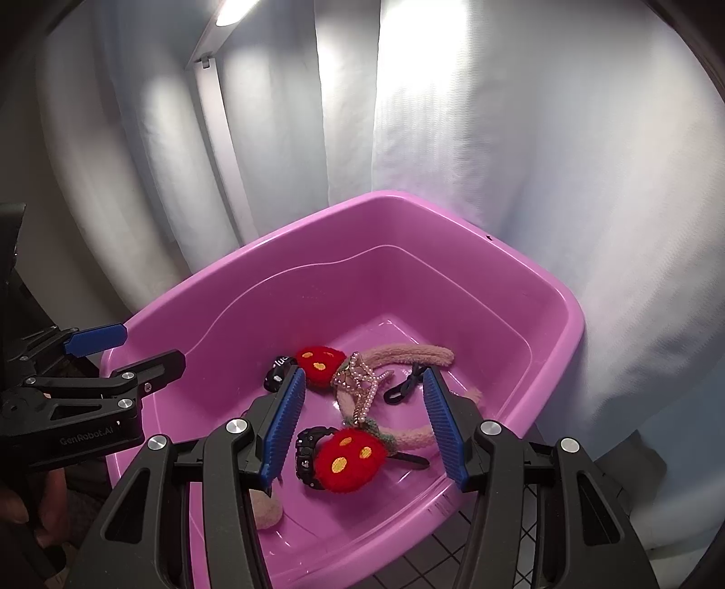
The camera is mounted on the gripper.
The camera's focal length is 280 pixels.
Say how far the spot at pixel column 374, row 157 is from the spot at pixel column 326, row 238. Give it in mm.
107 millimeters
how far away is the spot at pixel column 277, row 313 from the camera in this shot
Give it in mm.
296 millimeters
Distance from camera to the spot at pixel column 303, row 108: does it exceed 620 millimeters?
nope
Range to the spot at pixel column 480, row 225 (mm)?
242 millimeters
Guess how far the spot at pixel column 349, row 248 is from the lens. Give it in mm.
307 millimeters
